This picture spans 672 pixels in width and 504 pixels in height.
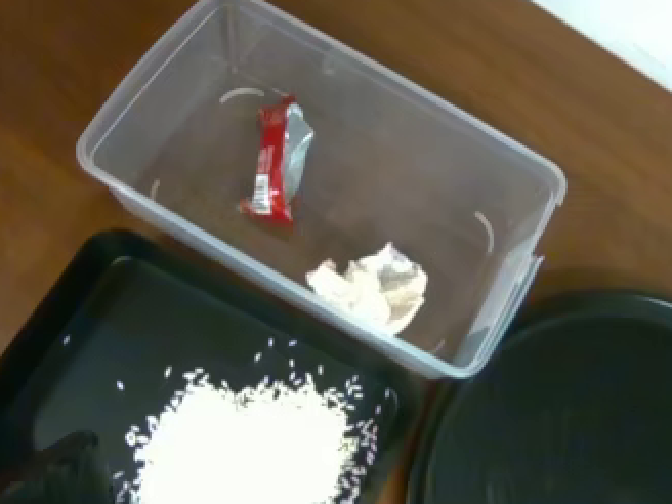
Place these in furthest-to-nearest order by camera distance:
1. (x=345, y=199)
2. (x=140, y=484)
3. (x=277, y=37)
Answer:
1. (x=345, y=199)
2. (x=277, y=37)
3. (x=140, y=484)

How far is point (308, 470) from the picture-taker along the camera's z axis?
1.663 ft

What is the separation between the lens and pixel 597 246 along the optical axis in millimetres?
590

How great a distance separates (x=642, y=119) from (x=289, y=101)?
14.09 inches

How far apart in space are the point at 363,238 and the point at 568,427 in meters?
0.232

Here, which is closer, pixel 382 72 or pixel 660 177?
pixel 382 72

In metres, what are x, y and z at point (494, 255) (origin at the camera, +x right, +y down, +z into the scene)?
(0.141, 0.003, 0.577)

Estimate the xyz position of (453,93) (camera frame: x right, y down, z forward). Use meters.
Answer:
(0.115, -0.154, 0.633)

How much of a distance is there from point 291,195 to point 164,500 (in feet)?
0.816

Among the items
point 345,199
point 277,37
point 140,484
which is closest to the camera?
point 140,484

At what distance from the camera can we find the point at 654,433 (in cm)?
53.2

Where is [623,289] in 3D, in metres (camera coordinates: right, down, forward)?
(0.262, 0.035, 0.576)

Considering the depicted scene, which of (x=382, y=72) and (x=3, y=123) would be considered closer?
(x=382, y=72)

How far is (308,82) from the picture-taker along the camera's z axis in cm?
57.4

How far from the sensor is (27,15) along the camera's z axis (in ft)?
2.049

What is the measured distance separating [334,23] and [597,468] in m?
0.470

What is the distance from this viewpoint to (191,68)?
56.2 cm

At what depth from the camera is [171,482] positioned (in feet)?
1.639

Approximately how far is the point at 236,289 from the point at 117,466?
148 mm

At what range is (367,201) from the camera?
58.6 cm

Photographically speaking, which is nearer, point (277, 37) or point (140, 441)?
point (140, 441)

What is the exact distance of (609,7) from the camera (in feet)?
2.055

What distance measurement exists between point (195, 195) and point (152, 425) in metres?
0.185
